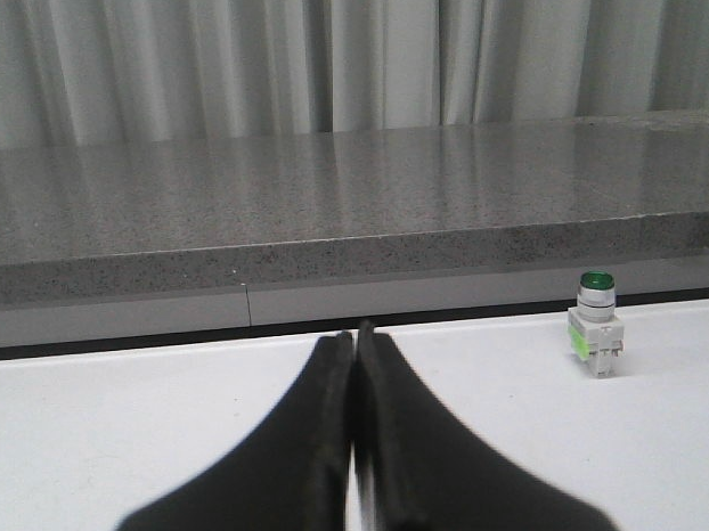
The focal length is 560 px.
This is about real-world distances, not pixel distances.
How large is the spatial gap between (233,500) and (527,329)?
497 millimetres

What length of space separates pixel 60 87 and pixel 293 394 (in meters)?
1.128

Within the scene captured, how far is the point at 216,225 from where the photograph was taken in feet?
1.854

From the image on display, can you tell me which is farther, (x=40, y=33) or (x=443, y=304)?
(x=40, y=33)

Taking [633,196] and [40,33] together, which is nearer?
[633,196]

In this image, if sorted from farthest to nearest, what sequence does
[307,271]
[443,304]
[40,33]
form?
[40,33] > [443,304] > [307,271]

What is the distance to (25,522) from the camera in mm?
349

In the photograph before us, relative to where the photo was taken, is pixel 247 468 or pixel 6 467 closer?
pixel 247 468

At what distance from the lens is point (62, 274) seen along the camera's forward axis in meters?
0.500

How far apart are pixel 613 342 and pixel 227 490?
1.414 feet

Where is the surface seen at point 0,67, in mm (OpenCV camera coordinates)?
(-634, -354, 993)

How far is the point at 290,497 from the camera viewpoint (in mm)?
64

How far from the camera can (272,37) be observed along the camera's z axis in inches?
40.55

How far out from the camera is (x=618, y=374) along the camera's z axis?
0.454 m

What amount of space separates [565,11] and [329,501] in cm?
119.6

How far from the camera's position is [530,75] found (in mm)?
1118

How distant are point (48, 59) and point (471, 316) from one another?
0.916m

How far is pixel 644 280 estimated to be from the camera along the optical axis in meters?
0.561

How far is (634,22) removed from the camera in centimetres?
110.8

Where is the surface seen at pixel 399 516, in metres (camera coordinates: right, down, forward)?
(0.005, 0.027, 0.061)

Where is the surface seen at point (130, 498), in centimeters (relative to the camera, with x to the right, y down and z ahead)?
(-14.2, 14.7, 36.3)

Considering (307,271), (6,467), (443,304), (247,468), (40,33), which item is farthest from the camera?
(40,33)

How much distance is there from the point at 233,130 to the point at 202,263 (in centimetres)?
63.3
